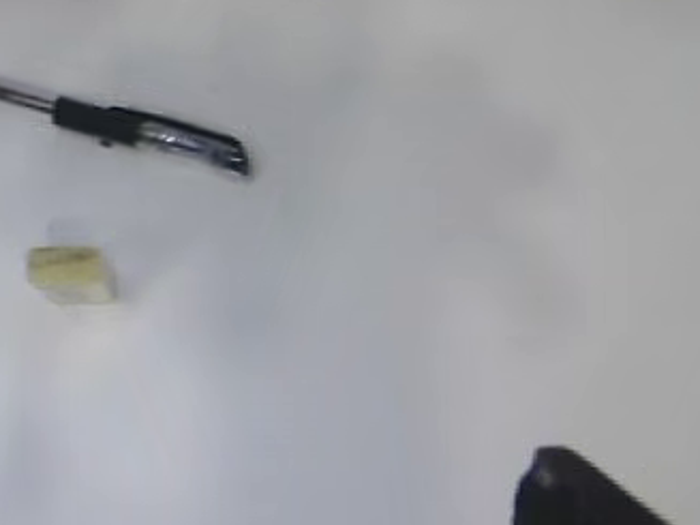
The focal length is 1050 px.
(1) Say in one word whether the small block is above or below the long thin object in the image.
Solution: Below
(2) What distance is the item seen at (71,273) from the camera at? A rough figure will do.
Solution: 0.32 m.
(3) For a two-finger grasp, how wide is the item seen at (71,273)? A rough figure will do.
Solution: 0.03 m.
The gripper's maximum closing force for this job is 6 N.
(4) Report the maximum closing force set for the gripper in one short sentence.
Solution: The maximum closing force is 6 N.
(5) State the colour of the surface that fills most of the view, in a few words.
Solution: White or pale grey
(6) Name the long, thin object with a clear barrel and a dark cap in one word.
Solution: Pen
